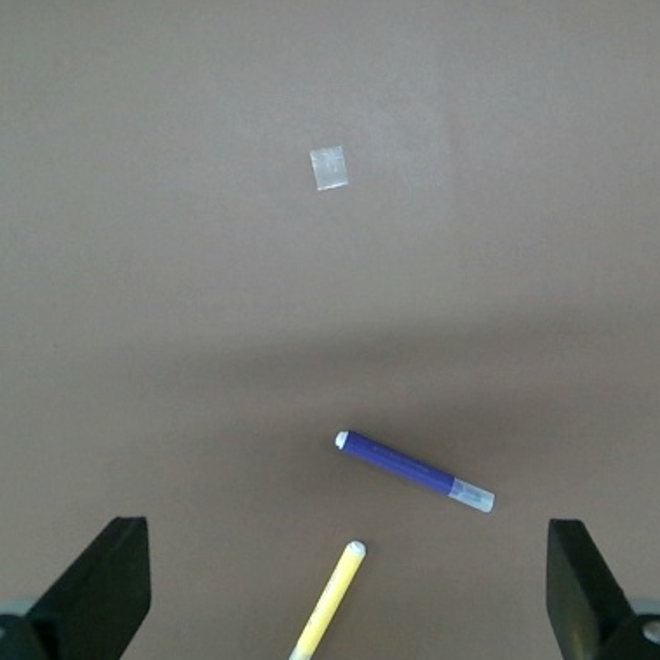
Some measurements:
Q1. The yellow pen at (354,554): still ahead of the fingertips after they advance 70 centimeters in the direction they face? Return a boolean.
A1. false

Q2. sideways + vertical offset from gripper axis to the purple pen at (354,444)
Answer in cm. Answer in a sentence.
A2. It's 1.9 centimeters left and 9.6 centimeters down.

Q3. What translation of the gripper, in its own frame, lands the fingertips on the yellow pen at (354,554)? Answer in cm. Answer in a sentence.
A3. You'd move 2.0 centimeters left, 18.6 centimeters down and 35.0 centimeters forward.

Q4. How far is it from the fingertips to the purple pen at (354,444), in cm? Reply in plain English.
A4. Distance from the fingertips to the purple pen at (354,444): 36.2 centimeters.

